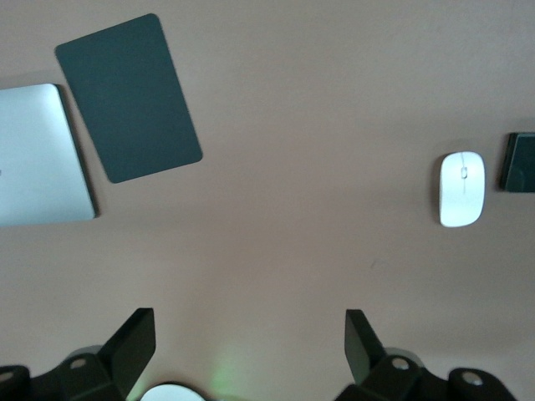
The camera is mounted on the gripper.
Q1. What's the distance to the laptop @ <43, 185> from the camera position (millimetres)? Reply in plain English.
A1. The estimated depth of the laptop @ <43, 185> from the camera is 517 millimetres.

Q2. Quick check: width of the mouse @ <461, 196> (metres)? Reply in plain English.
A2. The width across the mouse @ <461, 196> works out to 0.060 metres.

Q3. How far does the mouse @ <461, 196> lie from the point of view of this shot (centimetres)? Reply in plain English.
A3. In camera coordinates, the mouse @ <461, 196> has a depth of 45.6 centimetres.

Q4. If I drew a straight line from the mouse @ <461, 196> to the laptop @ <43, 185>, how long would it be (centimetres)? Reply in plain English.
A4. Straight-line distance, the mouse @ <461, 196> to the laptop @ <43, 185>: 63.9 centimetres.

